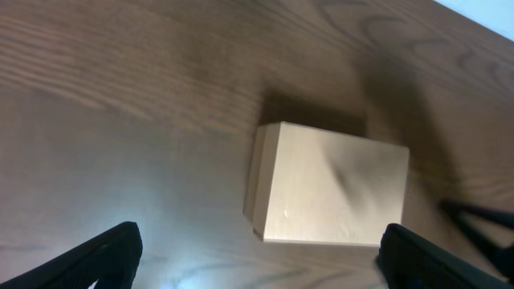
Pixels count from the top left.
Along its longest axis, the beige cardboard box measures 21.1 cm.
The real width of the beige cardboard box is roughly 13.6 cm.
